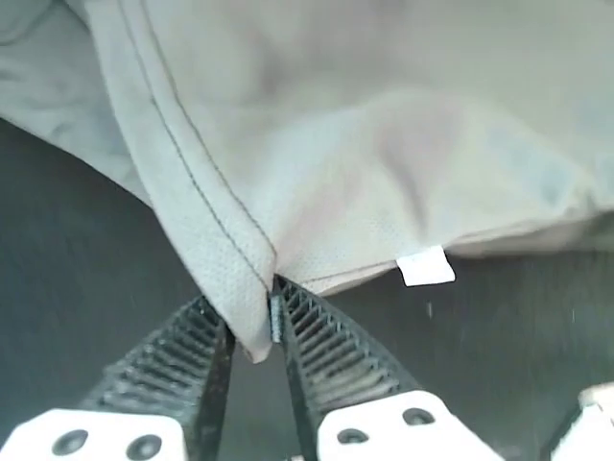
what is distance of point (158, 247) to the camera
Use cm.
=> 23.5 cm.
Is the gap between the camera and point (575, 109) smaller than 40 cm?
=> Yes.
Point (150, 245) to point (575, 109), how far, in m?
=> 0.217 m.
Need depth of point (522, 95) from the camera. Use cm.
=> 19.4 cm.
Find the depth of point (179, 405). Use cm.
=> 7.9 cm.
